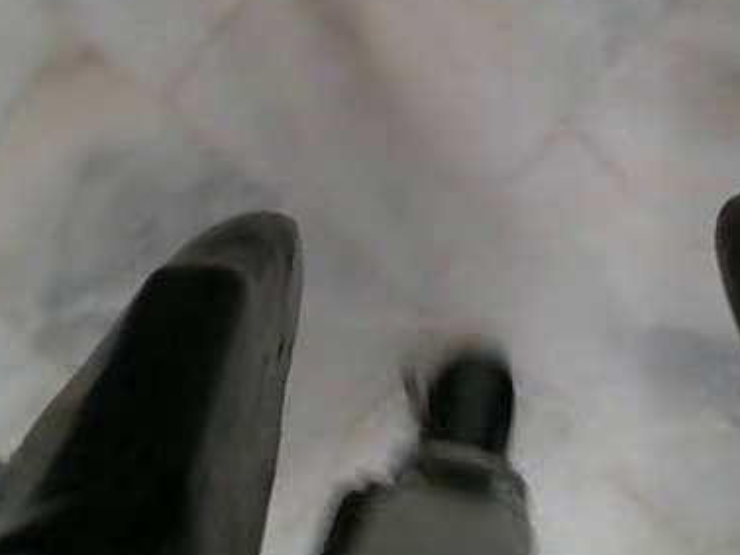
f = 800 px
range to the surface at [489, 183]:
65.0 centimeters
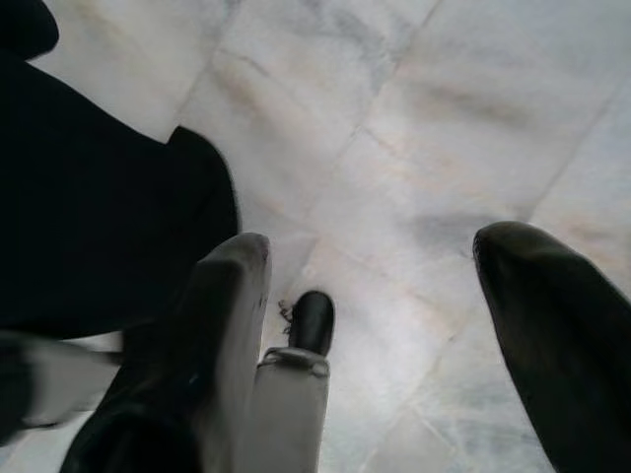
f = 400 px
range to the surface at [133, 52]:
68.8 centimeters
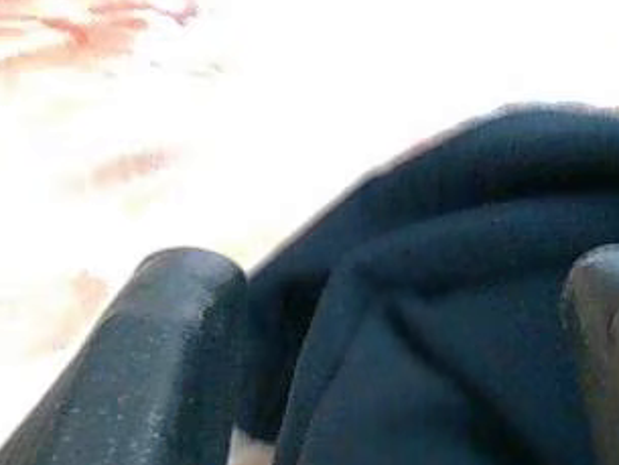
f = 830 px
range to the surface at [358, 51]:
52.9 centimeters
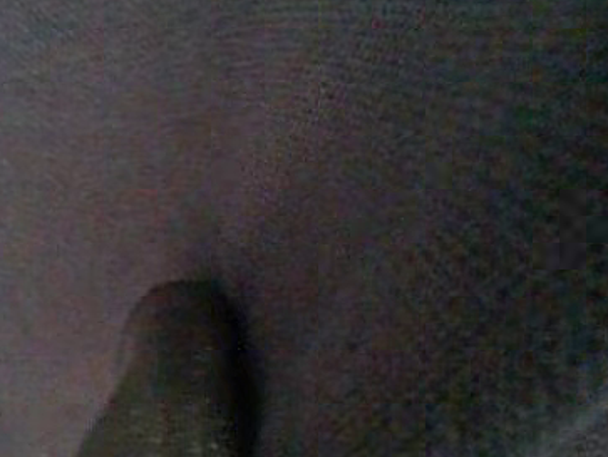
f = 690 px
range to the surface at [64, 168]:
9.2 centimeters
